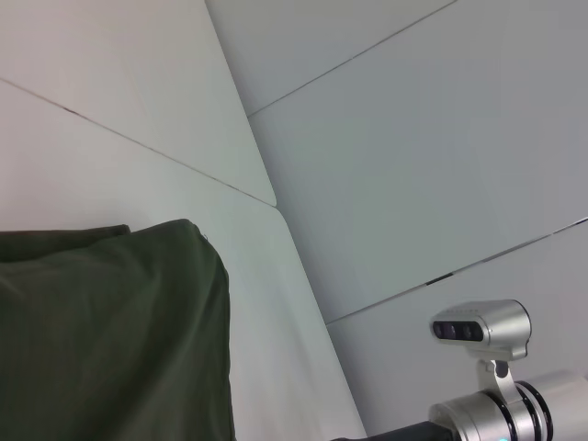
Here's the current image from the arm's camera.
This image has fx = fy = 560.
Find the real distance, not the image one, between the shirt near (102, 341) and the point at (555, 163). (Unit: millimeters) 684 millimetres
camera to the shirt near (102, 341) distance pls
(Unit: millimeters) 285 millimetres
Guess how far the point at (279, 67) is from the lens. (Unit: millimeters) 940 millimetres
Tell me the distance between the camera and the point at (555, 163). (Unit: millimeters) 772 millimetres
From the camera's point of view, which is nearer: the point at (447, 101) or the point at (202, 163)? the point at (202, 163)
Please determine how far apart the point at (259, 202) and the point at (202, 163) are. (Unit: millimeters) 153 millimetres
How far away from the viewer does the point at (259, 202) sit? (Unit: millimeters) 809 millimetres
